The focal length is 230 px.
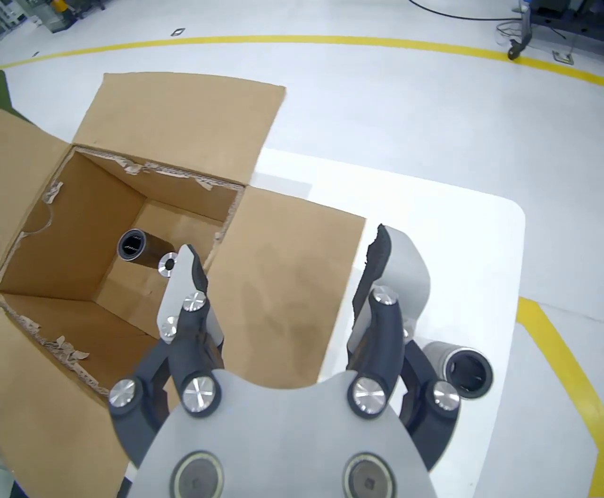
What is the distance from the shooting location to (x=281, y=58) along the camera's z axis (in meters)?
1.529

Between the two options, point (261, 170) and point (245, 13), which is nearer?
point (261, 170)

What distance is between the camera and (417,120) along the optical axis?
3.854 feet

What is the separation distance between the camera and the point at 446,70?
1.274 metres

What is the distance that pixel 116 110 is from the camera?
11.43 inches

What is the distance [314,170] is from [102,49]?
2.990 meters

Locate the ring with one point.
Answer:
[168,263]

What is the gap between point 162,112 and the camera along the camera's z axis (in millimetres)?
268

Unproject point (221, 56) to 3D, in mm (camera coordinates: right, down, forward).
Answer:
(-559, -1374, 1628)

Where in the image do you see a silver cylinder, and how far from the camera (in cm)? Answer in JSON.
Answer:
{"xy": [459, 370], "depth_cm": 22.1}

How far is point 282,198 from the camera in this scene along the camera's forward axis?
8.32 inches

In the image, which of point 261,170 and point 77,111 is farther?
point 77,111

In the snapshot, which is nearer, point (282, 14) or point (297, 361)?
point (297, 361)

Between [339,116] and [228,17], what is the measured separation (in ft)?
5.167

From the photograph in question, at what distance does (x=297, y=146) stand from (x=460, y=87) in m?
1.017

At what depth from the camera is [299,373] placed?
0.161 metres

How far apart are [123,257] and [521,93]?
76.28 inches

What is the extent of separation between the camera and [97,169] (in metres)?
0.342

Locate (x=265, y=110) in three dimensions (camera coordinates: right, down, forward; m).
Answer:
(-0.033, -0.138, 0.238)
